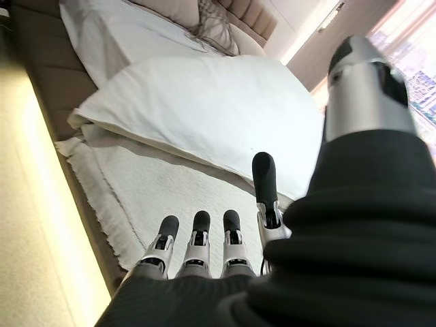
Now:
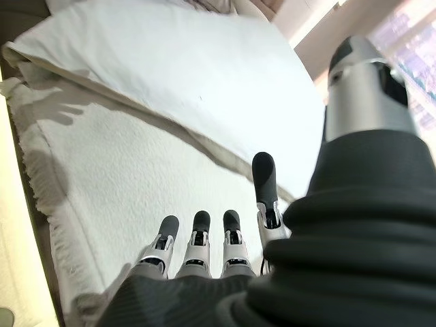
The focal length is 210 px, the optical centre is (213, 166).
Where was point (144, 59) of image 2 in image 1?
[197, 115]
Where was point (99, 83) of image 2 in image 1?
[163, 142]
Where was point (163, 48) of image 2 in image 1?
[208, 102]
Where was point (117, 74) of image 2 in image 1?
[178, 132]
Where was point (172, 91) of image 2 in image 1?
[225, 142]
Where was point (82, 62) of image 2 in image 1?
[146, 123]
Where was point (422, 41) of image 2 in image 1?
[401, 55]
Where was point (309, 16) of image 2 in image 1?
[295, 38]
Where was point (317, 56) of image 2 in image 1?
[305, 74]
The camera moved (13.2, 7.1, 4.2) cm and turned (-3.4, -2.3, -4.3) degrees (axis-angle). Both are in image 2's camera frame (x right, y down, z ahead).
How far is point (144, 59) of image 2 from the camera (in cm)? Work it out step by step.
In image 1: (197, 115)
Lens distortion: small
Without the rotation = (197, 115) rotated by (3.4, 2.3, 4.3) degrees = (210, 101)
Shift in x = 210 − 144 = 66 px
Pixels from centre = 210 − 213 = -3 px
Depth = (focal length × move right − pixels from centre × move ahead) ÷ shift = (210 × 13.2 − (-3) × 4.2) ÷ 66 = (2772 − (-12.6)) ÷ 66 = 2784.6 ÷ 66 = 42.2 cm
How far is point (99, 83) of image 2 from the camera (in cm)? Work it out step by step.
In image 1: (163, 142)
Lens distortion: small
Without the rotation = (163, 142) rotated by (3.4, 2.3, 4.3) degrees = (174, 126)
Shift in x = 174 − 99 = 75 px
Pixels from centre = 174 − 213 = -39 px
Depth = (focal length × move right − pixels from centre × move ahead) ÷ shift = (210 × 13.2 − (-39) × 4.2) ÷ 75 = (2772 − (-163.8)) ÷ 75 = 2935.8 ÷ 75 = 39.1 cm
